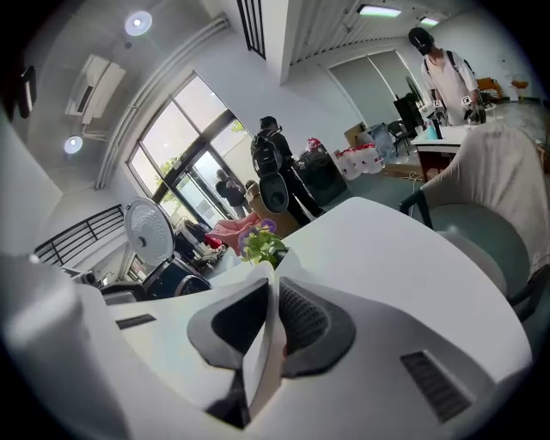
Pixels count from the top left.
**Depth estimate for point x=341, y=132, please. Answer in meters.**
Approx. 2.36 m

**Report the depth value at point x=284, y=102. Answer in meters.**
Approx. 2.16 m

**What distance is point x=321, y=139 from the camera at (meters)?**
Approx. 2.43 m

